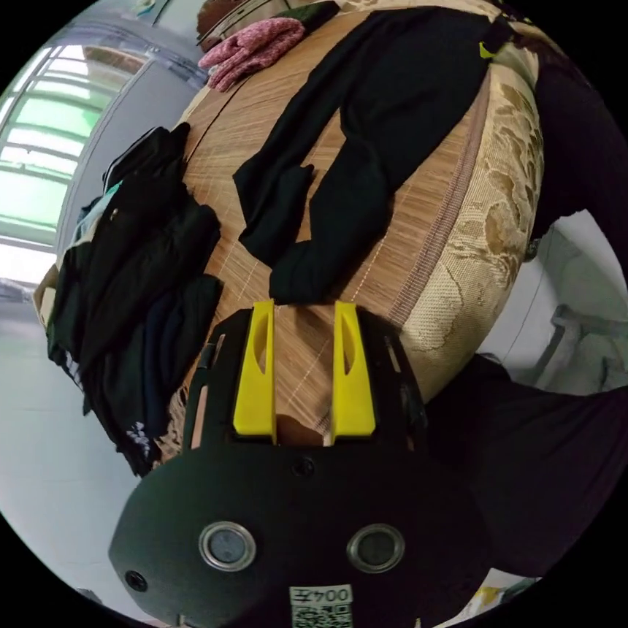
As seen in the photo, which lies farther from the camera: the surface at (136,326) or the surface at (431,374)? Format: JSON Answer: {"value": "surface at (136,326)"}
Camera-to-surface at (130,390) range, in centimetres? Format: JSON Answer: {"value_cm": 29.5}
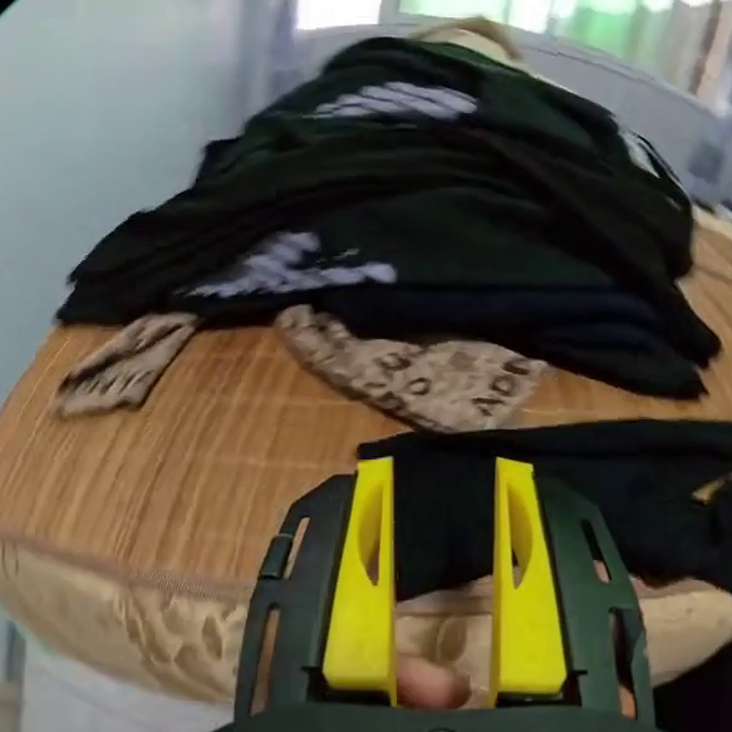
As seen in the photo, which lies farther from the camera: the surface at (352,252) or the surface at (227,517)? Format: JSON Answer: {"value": "surface at (352,252)"}
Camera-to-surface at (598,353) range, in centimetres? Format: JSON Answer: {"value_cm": 31.9}
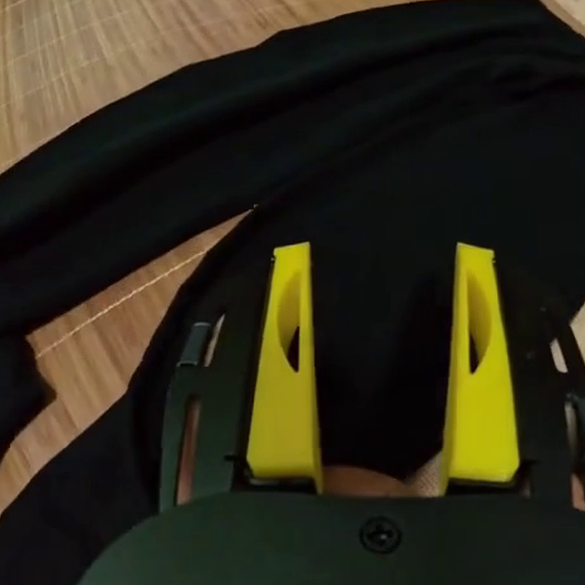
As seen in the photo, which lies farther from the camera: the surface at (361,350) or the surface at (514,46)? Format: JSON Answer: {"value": "surface at (514,46)"}
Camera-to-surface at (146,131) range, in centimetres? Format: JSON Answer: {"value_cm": 19.4}
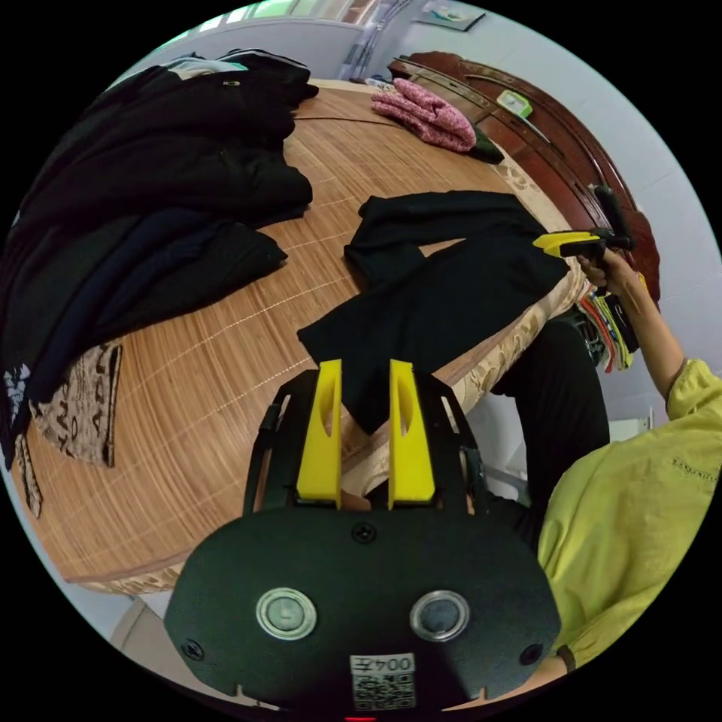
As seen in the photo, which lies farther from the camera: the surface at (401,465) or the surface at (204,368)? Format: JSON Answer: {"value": "surface at (204,368)"}
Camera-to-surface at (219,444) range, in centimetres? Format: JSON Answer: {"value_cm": 16.1}
